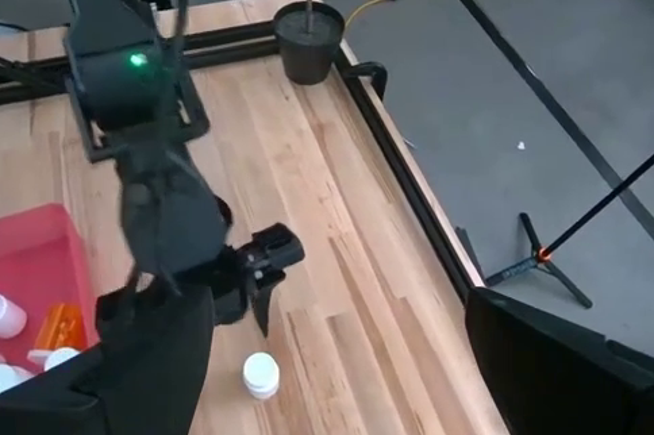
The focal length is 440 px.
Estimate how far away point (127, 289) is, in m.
0.368
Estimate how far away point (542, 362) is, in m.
0.079
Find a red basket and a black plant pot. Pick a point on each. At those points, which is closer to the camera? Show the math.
Red basket: at (16, 256), depth ≈ 59.8 cm
Black plant pot: at (307, 49), depth ≈ 71.3 cm
Compare the depths: 59.8 < 71.3
Answer: red basket
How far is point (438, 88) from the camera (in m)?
2.047
